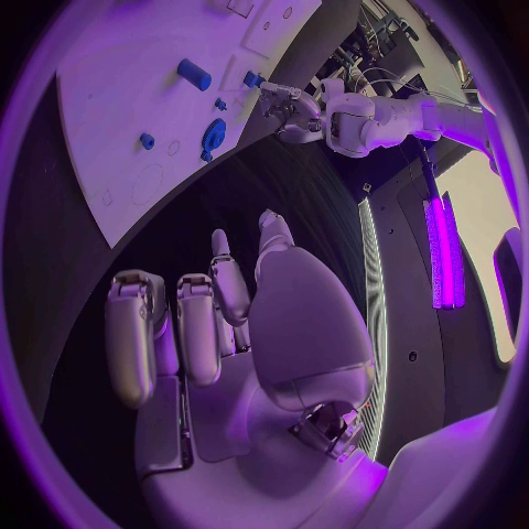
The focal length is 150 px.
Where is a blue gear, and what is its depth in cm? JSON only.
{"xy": [214, 137], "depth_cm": 24.7}
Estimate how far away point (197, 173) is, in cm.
32.9
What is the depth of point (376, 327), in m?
1.139
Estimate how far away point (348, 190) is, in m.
2.173
